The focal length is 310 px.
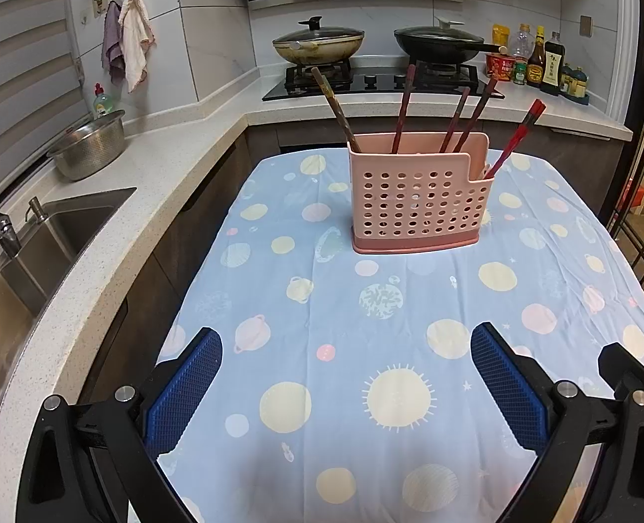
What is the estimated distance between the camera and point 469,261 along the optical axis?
1.233ft

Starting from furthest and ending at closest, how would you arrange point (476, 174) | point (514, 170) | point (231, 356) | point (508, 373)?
point (514, 170), point (476, 174), point (231, 356), point (508, 373)

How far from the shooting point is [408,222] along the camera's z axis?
1.208 ft

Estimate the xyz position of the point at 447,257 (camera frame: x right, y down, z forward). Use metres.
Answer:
(0.167, -0.004, 0.387)

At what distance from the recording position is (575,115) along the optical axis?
0.64 meters

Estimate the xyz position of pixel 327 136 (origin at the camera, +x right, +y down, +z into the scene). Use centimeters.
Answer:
(1.3, -34.6, 80.2)

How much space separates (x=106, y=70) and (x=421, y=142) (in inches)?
36.79

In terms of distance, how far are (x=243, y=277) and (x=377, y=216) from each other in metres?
0.19

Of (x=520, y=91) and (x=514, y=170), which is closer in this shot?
(x=514, y=170)

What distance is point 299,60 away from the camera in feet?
2.75

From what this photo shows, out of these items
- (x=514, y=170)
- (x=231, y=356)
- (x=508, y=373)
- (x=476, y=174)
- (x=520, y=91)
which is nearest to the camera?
(x=508, y=373)

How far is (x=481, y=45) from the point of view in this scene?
59.9cm

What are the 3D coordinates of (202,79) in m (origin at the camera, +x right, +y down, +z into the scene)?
(-0.367, -0.527, 0.742)

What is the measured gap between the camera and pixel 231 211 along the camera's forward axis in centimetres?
51.5

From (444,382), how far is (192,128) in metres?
0.81

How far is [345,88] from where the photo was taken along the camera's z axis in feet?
2.73

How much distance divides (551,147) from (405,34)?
597 millimetres

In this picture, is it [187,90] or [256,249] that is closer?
[256,249]

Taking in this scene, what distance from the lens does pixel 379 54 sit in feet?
3.51

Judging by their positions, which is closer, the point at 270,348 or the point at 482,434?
the point at 482,434

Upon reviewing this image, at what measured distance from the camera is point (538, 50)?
0.76m

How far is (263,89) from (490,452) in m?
1.16

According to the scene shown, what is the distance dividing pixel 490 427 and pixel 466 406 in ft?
0.11
